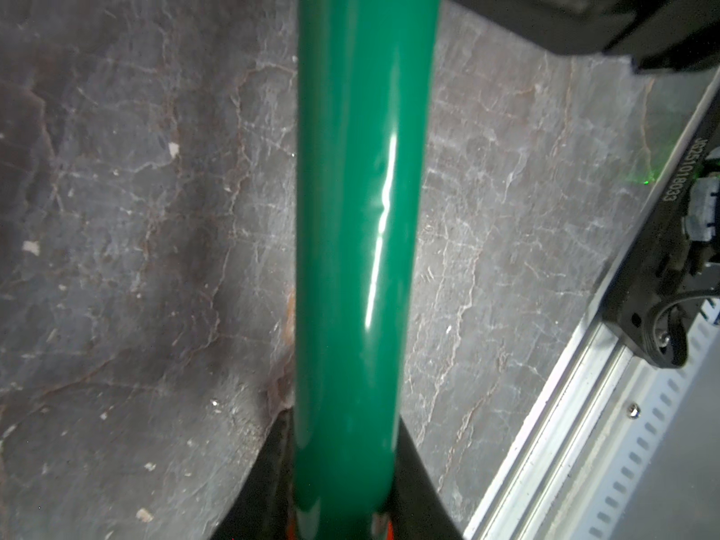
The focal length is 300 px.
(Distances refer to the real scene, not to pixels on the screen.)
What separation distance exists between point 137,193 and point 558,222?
19.9 cm

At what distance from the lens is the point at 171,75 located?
0.10 meters

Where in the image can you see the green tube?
[360,234]

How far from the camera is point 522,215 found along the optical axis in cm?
16.3

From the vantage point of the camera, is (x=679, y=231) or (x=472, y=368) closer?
(x=472, y=368)

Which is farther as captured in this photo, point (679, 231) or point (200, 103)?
point (679, 231)

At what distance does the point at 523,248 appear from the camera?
0.545 feet

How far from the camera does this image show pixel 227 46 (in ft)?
0.34

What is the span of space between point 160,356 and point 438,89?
0.15 metres

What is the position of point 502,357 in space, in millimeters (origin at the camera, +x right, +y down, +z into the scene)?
(76, 44, 171)

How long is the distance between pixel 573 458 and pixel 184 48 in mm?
290

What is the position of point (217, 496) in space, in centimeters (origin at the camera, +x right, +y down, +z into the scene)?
(-5.9, 8.8, 12.2)

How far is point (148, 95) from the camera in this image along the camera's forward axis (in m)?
0.10

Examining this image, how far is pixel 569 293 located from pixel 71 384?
23.7cm

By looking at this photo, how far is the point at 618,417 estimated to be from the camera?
215 mm

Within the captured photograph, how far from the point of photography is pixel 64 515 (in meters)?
0.10

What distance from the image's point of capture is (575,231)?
0.18 meters

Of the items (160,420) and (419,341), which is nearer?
(160,420)
